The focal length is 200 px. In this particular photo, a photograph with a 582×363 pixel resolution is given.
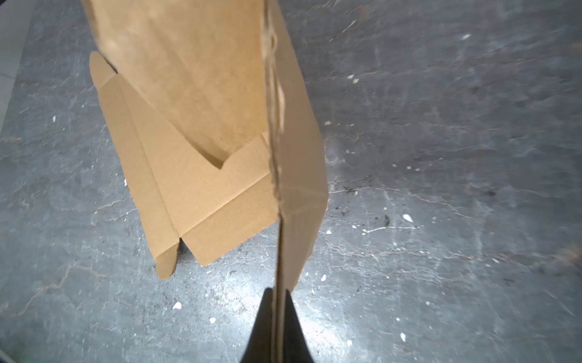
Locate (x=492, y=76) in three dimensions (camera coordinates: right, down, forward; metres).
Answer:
(0.201, -0.094, 0.192)

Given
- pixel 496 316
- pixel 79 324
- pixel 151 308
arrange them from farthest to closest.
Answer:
1. pixel 79 324
2. pixel 151 308
3. pixel 496 316

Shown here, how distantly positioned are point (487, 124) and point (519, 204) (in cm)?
7.2

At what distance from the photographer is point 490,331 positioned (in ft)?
0.58

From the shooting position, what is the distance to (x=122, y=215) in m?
0.30

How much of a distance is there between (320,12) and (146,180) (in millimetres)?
276

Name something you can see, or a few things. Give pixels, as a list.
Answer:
- paper box (194, 109)

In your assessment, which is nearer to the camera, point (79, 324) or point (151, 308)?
point (151, 308)

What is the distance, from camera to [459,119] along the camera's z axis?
0.20 metres

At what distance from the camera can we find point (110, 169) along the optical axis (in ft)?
1.02

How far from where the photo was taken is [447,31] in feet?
0.67

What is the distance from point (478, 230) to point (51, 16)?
0.73 meters

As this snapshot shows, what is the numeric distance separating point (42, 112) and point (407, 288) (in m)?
0.62

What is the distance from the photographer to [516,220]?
0.586 feet

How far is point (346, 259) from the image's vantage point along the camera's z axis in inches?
8.36

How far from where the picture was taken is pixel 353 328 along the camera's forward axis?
20.5 centimetres

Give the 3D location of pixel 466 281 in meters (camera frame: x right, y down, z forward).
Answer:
(0.170, 0.084, 0.184)

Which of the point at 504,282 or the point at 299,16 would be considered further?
the point at 299,16
